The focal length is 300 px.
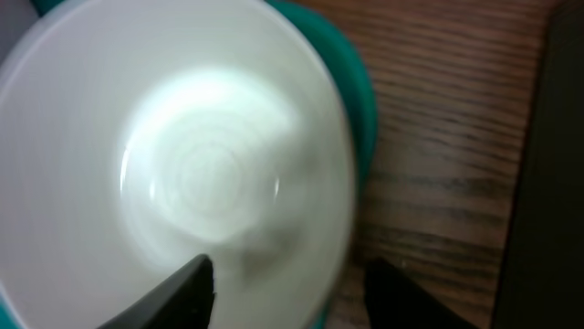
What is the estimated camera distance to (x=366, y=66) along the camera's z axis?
0.120 metres

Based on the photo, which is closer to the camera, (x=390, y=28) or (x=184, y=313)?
(x=184, y=313)

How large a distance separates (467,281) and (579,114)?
0.067m

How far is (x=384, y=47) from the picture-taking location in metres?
0.119

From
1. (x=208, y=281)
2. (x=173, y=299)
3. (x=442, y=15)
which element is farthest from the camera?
(x=442, y=15)

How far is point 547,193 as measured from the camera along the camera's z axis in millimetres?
98

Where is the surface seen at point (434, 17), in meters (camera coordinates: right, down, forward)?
(0.057, -0.057, 0.116)

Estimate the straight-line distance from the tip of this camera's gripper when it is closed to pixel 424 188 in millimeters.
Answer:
60

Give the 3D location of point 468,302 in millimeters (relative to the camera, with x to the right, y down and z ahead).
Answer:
(66, 51, 107)

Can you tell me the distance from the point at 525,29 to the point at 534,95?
25 millimetres

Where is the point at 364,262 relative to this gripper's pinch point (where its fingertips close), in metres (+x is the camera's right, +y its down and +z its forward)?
(0.030, 0.004, 0.021)

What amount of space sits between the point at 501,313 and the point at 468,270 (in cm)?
1.7

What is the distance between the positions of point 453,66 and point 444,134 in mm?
27

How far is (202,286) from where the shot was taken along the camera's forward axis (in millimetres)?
84

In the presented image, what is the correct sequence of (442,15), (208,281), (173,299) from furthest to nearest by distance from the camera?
(442,15), (208,281), (173,299)

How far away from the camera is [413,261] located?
11.2cm

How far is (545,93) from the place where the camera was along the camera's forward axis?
103mm

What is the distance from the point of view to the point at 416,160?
114 mm

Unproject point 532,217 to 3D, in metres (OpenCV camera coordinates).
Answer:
(0.083, 0.018, 0.101)

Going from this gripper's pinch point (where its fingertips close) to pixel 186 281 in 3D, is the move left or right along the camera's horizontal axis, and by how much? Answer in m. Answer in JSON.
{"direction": "left", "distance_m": 0.025}

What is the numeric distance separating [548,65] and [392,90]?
52 millimetres

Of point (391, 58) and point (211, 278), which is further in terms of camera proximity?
point (391, 58)

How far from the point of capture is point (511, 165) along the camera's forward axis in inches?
4.21

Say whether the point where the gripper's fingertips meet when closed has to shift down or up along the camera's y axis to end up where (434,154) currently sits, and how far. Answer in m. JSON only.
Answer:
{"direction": "up", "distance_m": 0.038}

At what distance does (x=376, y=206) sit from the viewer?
0.116m
